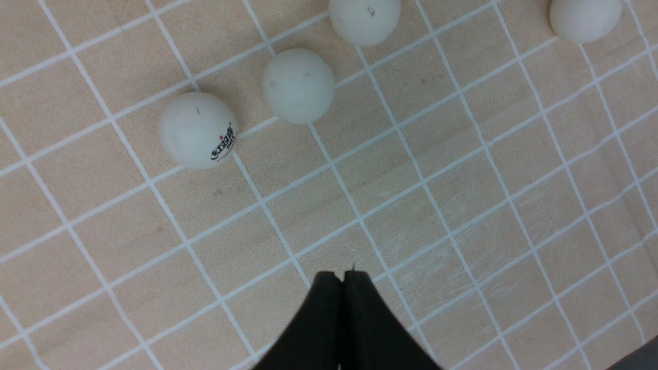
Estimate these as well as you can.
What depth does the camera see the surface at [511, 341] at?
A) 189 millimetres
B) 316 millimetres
B
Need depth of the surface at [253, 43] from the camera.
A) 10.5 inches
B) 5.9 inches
A
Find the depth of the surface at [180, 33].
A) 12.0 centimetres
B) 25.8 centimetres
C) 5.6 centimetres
B
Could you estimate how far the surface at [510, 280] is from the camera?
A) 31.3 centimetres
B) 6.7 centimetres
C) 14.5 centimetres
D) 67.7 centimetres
A
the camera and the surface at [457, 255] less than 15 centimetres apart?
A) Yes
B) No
B
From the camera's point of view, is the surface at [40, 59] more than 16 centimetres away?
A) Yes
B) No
A
